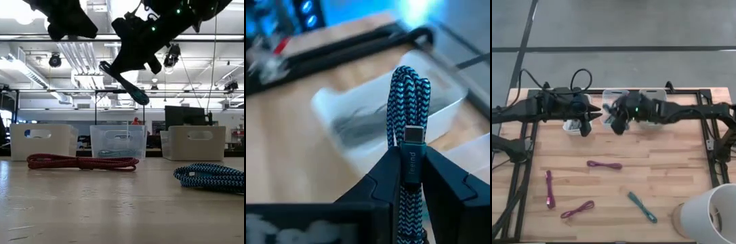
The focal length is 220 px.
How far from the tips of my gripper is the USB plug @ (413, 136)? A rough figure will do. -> 2 cm, roughly.
